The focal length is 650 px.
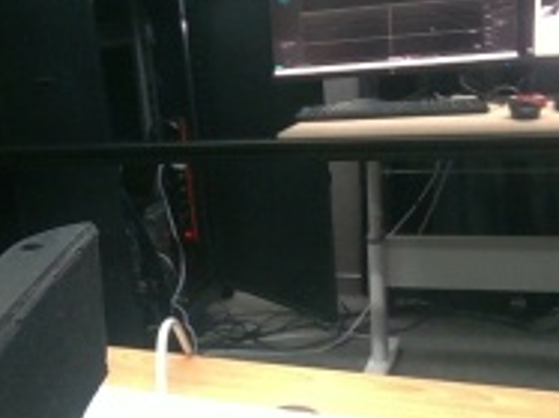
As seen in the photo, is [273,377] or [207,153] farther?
[207,153]

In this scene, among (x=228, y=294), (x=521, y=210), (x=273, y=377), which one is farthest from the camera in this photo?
(x=228, y=294)

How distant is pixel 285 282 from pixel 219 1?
3.110 feet

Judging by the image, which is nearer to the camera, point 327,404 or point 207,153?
point 327,404

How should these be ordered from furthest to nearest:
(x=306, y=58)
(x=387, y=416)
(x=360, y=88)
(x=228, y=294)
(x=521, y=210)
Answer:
(x=228, y=294), (x=521, y=210), (x=360, y=88), (x=306, y=58), (x=387, y=416)

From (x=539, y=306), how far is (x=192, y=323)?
117.0 cm

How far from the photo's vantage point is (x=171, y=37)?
2243mm

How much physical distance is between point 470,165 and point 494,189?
0.106m

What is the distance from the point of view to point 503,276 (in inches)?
69.82

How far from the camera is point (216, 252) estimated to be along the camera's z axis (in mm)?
2398

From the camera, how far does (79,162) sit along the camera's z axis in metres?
1.300

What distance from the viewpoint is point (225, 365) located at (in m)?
0.570

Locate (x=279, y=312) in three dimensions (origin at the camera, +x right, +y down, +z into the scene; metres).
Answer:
(-0.001, 0.367, 2.312)

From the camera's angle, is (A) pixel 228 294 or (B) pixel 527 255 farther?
(A) pixel 228 294

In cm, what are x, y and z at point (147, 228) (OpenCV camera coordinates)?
(-40.7, 6.1, 200.8)

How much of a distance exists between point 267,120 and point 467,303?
36.55 inches

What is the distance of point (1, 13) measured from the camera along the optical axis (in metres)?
1.673

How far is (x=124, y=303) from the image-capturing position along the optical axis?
6.023 ft

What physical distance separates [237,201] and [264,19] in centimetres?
61.6

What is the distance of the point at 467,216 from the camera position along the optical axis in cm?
209.2

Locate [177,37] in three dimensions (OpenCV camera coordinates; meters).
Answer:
(-0.350, -0.591, 2.242)

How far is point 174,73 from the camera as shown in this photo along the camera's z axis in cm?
227.2

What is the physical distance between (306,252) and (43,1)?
1014 mm
